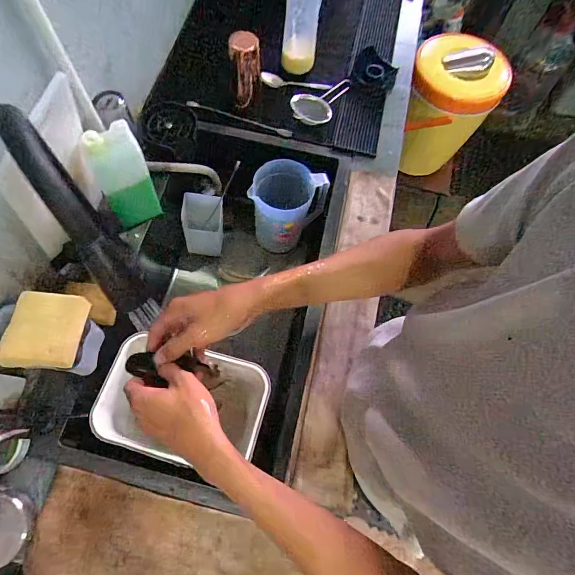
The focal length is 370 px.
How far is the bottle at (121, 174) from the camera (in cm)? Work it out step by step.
Edges: (93, 131), (132, 228)
Real size: about 18.7 cm
Apparent size = sqrt((132 - 93)^2 + (228 - 131)^2) = 105 px
Distance from the camera = focal length * real size / apparent size = 370 * 18.7 / 105 = 65.9 cm
